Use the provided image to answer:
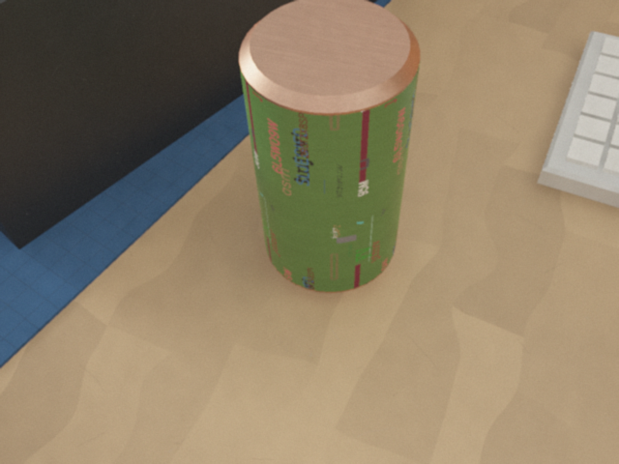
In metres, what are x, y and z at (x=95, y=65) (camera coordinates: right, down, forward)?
(-0.101, -0.078, 0.303)

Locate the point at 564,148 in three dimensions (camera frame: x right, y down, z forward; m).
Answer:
(0.136, -0.045, 0.346)

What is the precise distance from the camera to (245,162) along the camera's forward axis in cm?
36.6

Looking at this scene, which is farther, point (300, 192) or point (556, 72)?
point (556, 72)

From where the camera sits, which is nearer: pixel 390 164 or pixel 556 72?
pixel 390 164

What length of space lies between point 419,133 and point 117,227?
6.97 inches

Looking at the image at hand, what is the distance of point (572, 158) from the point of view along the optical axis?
0.337m

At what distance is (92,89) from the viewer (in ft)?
1.016

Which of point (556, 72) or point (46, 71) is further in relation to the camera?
point (556, 72)

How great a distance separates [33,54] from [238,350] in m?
0.157

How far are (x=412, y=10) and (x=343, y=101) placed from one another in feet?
0.868

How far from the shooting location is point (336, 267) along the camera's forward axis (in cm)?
29.0

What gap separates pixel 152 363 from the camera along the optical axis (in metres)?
0.292

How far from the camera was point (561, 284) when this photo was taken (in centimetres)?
31.1

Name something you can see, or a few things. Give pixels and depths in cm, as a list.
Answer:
- can (330, 136): 22.5 cm

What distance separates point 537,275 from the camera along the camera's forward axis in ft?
1.031

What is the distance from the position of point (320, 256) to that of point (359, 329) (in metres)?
0.042

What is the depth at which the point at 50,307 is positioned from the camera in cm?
30.9
